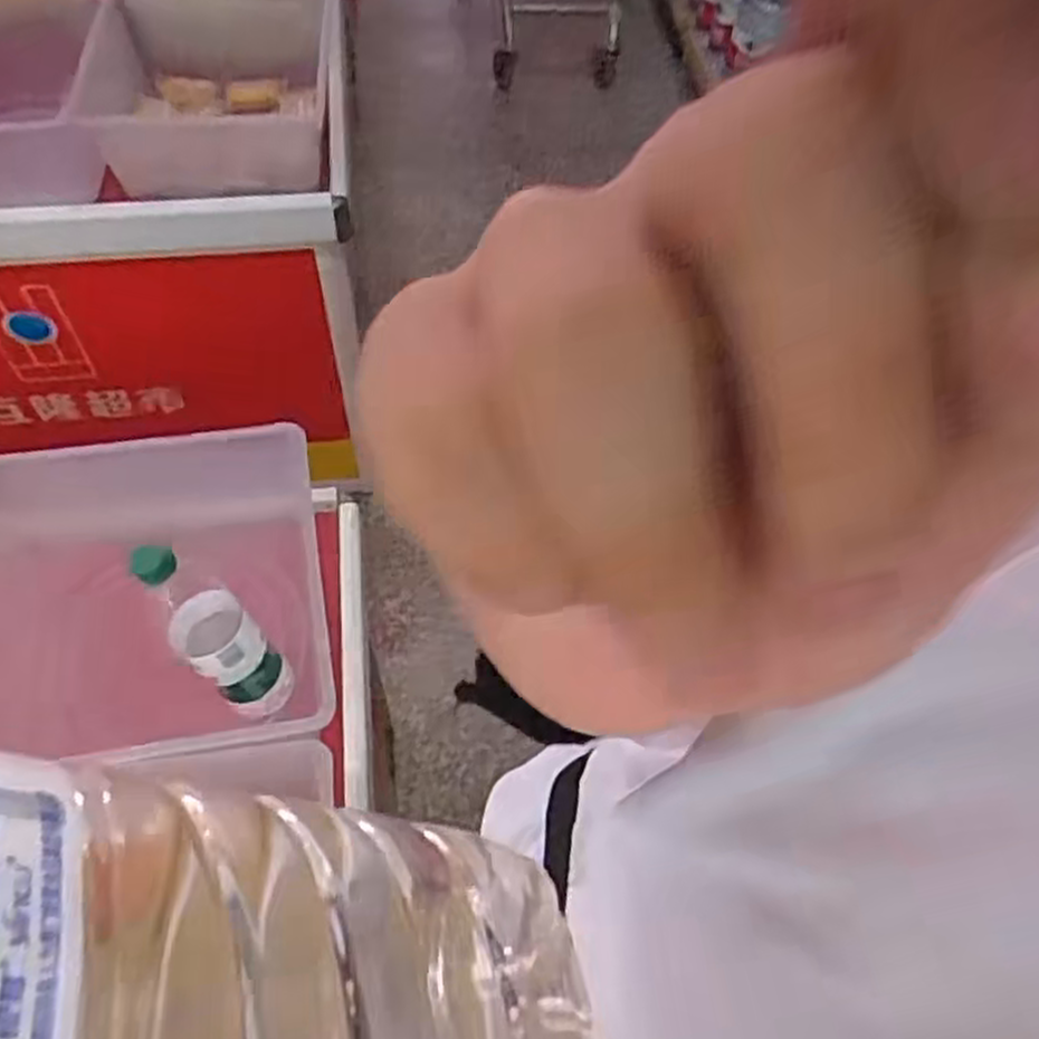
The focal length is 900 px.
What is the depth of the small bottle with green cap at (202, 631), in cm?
76.2
